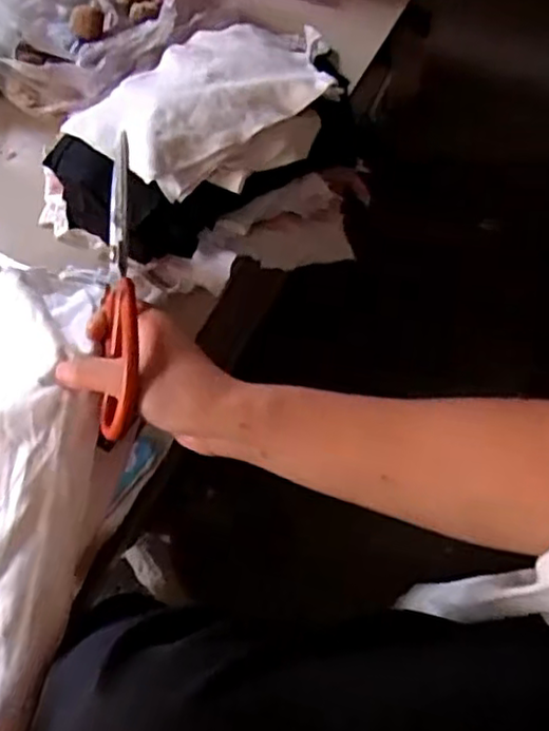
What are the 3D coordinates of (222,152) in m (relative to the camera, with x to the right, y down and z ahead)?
(-0.041, -0.168, 0.537)

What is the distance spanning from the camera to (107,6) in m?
0.745

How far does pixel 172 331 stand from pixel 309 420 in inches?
4.10

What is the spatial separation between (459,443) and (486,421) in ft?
0.078

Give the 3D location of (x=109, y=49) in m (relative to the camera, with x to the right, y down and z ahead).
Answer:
(-0.170, -0.326, 0.683)

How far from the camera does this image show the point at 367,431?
398 millimetres

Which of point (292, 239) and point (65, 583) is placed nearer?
point (65, 583)

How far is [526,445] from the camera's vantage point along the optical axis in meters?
0.388

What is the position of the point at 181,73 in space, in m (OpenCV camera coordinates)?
(-0.080, -0.252, 0.577)

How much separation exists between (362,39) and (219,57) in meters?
0.343

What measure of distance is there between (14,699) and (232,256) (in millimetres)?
330

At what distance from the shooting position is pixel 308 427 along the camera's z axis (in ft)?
1.331

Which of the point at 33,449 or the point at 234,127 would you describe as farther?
the point at 234,127

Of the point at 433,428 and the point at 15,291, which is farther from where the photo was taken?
the point at 15,291

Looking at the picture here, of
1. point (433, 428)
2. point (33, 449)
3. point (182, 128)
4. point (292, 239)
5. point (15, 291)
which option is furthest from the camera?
point (292, 239)

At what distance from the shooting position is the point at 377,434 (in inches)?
15.60

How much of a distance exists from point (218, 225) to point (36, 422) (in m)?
0.215

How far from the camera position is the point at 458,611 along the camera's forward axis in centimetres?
47.2

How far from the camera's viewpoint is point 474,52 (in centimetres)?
137.5

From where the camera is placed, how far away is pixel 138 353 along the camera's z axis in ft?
1.375

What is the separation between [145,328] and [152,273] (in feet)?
0.554

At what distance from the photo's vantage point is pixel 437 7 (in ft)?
4.430

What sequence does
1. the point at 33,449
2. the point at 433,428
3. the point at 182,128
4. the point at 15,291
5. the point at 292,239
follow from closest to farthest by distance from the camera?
the point at 433,428 → the point at 33,449 → the point at 15,291 → the point at 182,128 → the point at 292,239
